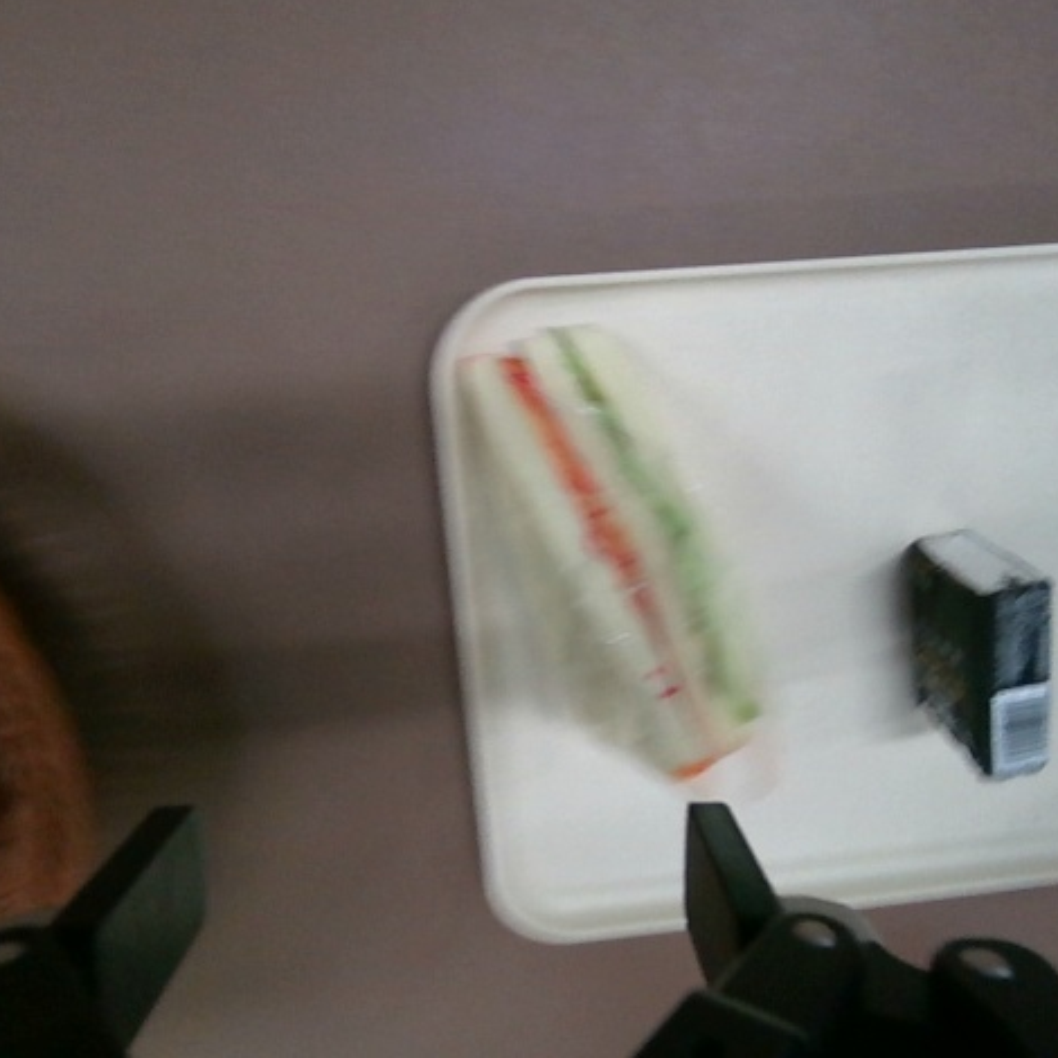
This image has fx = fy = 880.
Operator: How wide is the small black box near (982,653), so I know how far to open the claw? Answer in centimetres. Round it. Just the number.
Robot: 5
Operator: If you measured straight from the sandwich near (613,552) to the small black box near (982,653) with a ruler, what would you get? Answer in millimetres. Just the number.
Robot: 140
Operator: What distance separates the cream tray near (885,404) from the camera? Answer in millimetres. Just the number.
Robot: 314
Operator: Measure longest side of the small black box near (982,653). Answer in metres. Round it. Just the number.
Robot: 0.08
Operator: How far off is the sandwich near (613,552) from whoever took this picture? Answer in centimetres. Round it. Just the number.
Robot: 25
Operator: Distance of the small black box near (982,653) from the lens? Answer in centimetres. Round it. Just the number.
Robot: 30
